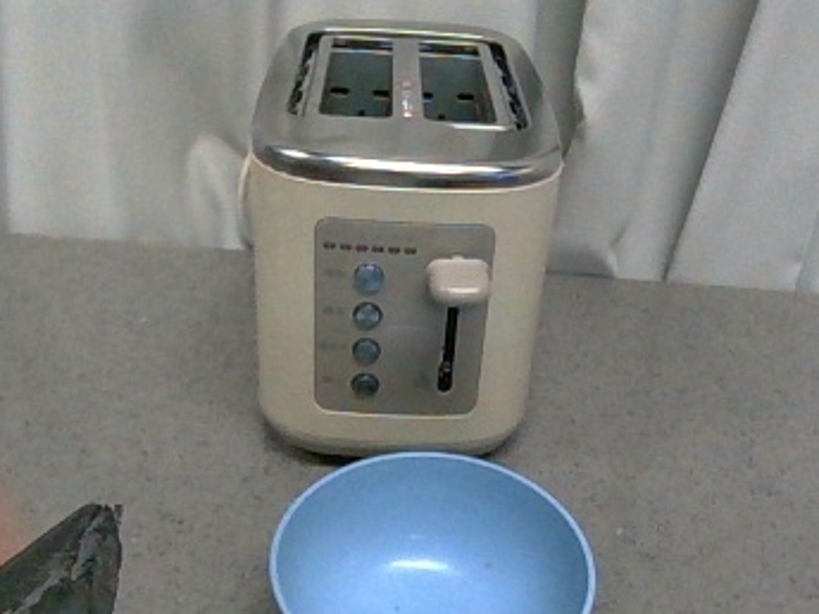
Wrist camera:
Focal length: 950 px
Where is the blue bowl at pixel (434, 584) relative to my fingertips, in my own frame? Answer in meters.

0.001 m left, 0.246 m down, 0.258 m forward

